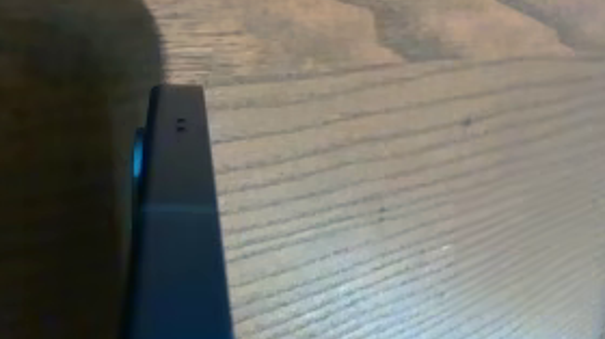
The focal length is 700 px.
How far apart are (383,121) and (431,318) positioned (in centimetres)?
7.3

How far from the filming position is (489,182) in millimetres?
213

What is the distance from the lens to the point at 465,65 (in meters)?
0.183

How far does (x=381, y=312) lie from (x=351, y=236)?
3.1 cm

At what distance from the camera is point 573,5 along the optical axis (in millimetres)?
224

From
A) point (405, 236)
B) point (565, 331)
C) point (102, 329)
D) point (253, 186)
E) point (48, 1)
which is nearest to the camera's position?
point (48, 1)

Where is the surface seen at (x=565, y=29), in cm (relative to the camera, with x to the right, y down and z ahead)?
(7.7, -4.2, 22.5)

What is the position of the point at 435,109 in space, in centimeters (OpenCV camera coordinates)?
(3.1, -1.5, 17.7)

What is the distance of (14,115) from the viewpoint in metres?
0.089

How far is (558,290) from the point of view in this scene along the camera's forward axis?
0.947 ft

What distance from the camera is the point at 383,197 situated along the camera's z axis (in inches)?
6.67

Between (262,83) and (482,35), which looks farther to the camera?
(482,35)

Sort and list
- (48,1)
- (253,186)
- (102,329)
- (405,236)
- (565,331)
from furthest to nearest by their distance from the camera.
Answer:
(565,331)
(405,236)
(253,186)
(102,329)
(48,1)

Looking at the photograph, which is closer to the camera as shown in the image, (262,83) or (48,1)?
(48,1)

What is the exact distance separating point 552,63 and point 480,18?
0.171ft

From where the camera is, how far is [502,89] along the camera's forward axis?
7.96 inches

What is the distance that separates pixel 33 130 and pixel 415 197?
4.35 inches

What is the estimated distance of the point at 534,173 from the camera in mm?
237

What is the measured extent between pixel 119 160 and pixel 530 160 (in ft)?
0.524

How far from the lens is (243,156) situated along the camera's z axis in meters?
0.127

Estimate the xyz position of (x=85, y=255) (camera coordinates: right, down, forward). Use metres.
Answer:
(-0.034, 0.013, 0.105)

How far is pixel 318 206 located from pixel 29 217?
69 millimetres

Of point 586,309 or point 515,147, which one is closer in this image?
point 515,147
